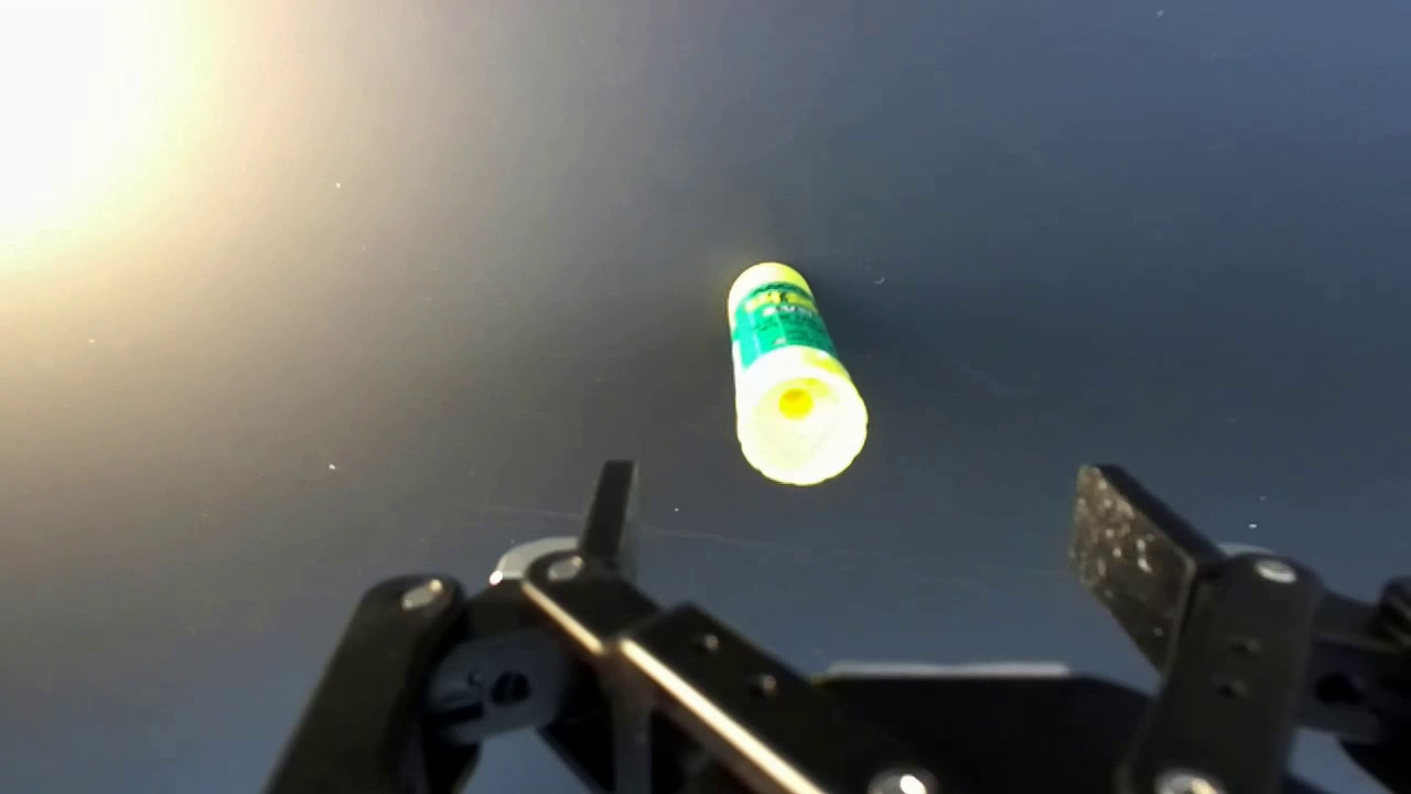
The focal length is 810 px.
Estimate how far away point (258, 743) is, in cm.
38.7
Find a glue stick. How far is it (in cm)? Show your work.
Pixel: (800, 411)
Edges: (735, 398), (834, 352)
Size in pixels = √((834 - 735)² + (398 - 352)²) = 109 px
Real size ≈ 2.8 cm
Distance = focal length · real size / size in pixels = 810 · 2.8 / 109 = 20.8 cm
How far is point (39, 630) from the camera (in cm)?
36.1
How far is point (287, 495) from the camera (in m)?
0.334
